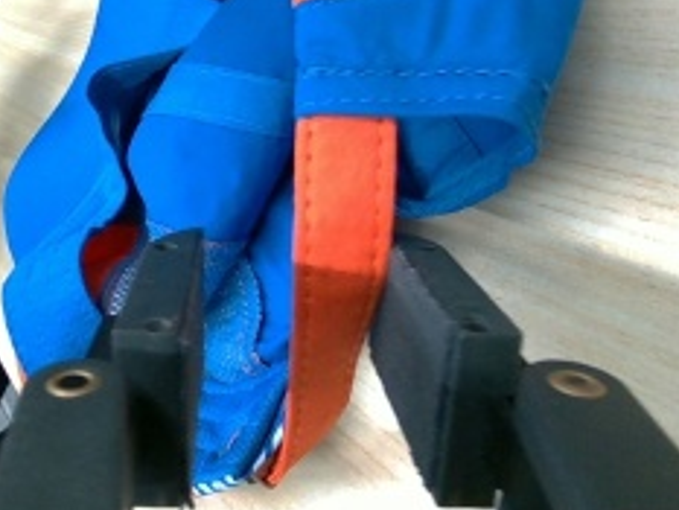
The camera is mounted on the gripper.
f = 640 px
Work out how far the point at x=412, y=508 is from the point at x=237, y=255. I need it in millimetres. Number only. 70
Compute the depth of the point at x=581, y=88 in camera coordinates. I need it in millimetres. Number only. 128
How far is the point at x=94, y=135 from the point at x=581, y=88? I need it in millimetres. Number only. 170
